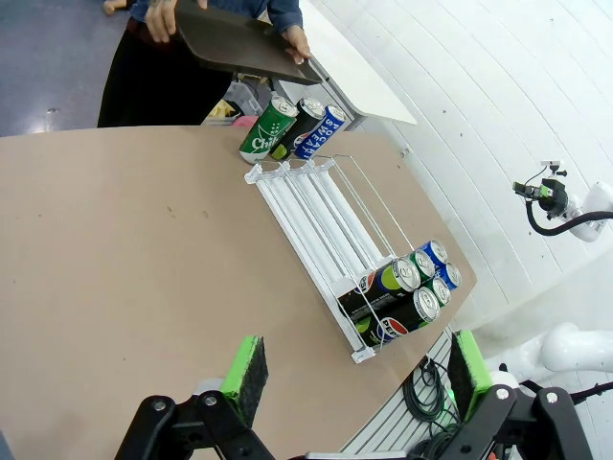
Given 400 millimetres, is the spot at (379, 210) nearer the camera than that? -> no
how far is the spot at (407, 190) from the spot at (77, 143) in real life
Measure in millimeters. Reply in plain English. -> Around 882 millimetres.
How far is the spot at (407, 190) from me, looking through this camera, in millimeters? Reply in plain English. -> Roughly 1023 millimetres from the viewpoint.
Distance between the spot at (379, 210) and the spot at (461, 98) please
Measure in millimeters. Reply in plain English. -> 1284 millimetres
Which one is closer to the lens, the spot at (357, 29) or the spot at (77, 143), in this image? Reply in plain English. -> The spot at (77, 143), I think.
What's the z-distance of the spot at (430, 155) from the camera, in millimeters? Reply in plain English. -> It's about 1908 millimetres away.
